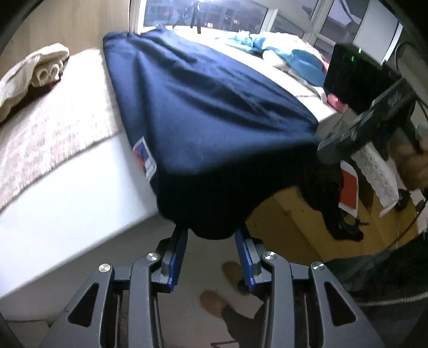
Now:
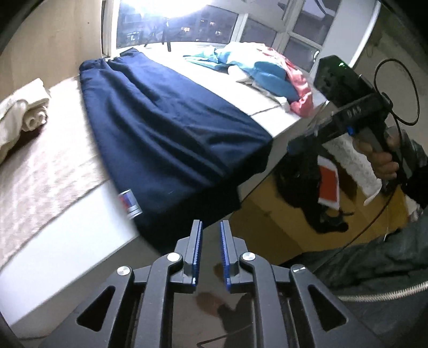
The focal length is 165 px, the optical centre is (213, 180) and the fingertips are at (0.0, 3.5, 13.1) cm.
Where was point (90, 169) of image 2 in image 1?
[99, 120]
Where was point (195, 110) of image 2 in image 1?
[237, 77]
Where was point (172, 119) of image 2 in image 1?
[212, 78]
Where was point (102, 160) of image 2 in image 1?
[117, 110]
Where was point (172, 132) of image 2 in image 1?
[211, 89]
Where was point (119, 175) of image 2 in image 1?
[135, 125]
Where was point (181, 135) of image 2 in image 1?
[224, 93]
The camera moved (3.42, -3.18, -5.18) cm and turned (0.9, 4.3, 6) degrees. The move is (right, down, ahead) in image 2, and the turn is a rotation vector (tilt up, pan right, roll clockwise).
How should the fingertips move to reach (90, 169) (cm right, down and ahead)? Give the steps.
Same point in image 1: (99, 120)
Lens distortion: too large to triangulate
Estimated depth ≈ 17.2 cm
Right of the camera ≈ -16.1 cm
Down from the camera ≈ -1.3 cm
Offset = (right, down, depth) − fingertips = (-16.1, -1.3, 17.2) − (0.0, 3.5, 13.1) = (-16.1, -4.8, 4.1) cm
Is that point where the fingertips would close? no
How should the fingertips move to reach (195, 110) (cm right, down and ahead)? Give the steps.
Same point in image 1: (237, 77)
Lens distortion: too large to triangulate
Estimated depth ≈ 26.5 cm
Right of the camera ≈ -3.0 cm
Down from the camera ≈ -11.9 cm
Offset = (right, down, depth) − fingertips = (-3.0, -11.9, 26.5) − (0.0, 3.5, 13.1) = (-3.0, -15.4, 13.4) cm
Is that point where the fingertips would close? no
